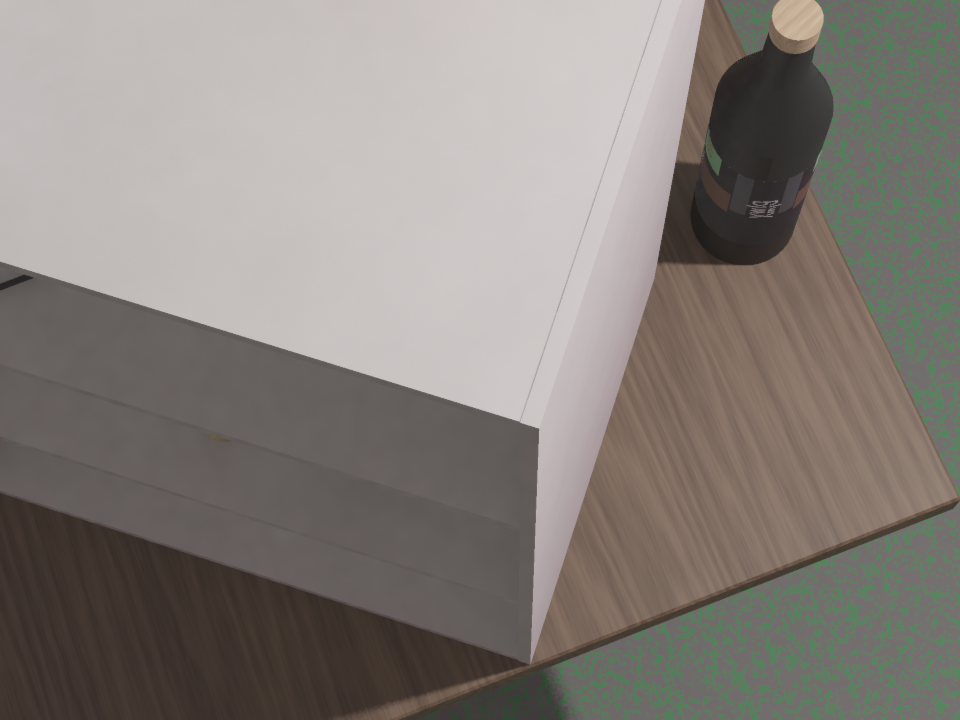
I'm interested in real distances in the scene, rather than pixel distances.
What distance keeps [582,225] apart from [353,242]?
9.8cm

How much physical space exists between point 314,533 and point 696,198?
39.8 centimetres

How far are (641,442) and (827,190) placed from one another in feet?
2.752

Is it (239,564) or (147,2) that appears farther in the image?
(239,564)

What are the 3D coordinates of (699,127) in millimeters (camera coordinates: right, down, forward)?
(162, -171, 1482)

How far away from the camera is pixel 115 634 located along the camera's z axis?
4.490ft

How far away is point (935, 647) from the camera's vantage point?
6.581 ft

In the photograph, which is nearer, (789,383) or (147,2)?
(147,2)

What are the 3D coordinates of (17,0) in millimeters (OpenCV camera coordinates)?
(-207, -161, 900)

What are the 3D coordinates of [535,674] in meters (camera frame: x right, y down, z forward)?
(0.055, 0.313, 2.004)

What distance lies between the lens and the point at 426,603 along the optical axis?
4.473 feet

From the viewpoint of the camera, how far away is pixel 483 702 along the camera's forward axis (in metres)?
1.996

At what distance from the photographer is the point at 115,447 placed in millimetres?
1212

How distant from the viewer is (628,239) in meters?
1.030

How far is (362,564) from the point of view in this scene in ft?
4.504

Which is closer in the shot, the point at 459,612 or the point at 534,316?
the point at 534,316

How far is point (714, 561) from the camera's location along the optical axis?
1378mm

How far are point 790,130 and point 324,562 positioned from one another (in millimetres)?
428

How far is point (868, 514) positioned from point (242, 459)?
0.450 m

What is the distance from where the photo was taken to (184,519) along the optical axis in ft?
4.544

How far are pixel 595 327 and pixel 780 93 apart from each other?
31.4 cm
